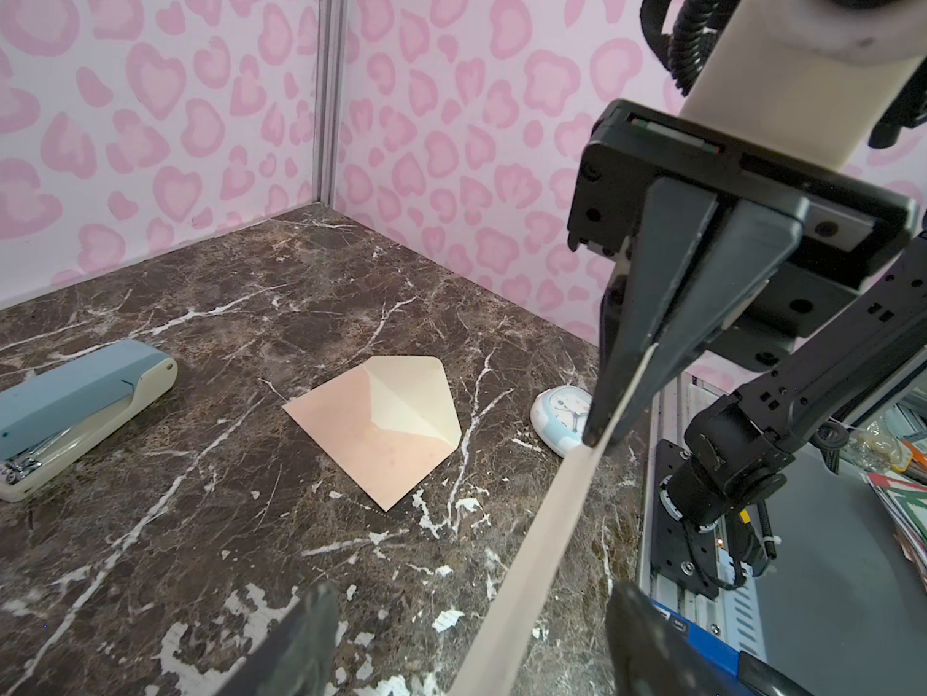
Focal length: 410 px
Swiping on a touchscreen showing this image from the envelope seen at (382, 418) straight over to the blue-grey stapler, would the swipe go left or right?
Answer: Left.
If a laser dot intended for the envelope fell on the blue-grey stapler, would the dot be off to the left or right of where it should be?
Answer: Left.
